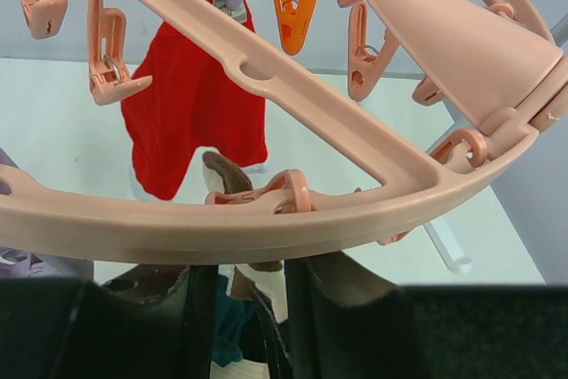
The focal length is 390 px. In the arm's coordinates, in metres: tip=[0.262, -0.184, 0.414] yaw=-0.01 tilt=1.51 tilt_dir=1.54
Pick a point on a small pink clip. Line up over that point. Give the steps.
Small pink clip: pixel (44, 10)
Where the gripper would land: (250, 210)
Gap right in the image ≈ -0.102 m
Gap up in the image ≈ 0.096 m
Image right, in the arm's axes = (cos(yaw), sin(yaw)) = (cos(-0.01), sin(-0.01)) = (1.000, -0.010)
Image up, in the arm's axes = (-sin(yaw), cos(yaw)) = (0.010, 1.000)
Move = gap right × image right + gap up × image up = -0.102 × (1.000, -0.010) + 0.096 × (0.010, 1.000) = (-0.101, 0.097) m
New position = tip + move = (0.262, -0.184) + (-0.101, 0.097) = (0.161, -0.087) m
Length of the move = √((-0.101)² + 0.097²) = 0.140 m
Lined up to begin with (within 0.02 m)? 0.140 ≥ 0.02, so no
